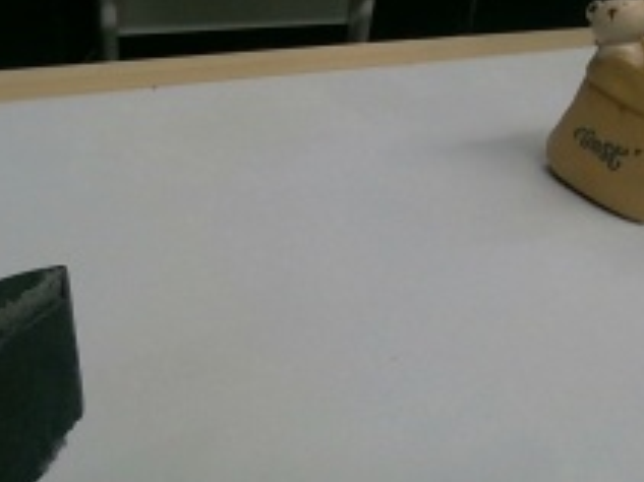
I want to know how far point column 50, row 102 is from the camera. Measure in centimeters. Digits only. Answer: 38.5
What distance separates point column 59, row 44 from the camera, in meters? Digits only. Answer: 1.575
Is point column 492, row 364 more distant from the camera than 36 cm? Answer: No
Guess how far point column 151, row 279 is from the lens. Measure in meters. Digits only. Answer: 0.268
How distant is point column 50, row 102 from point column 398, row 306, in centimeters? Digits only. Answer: 24.4
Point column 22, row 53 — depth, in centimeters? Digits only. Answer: 153.9
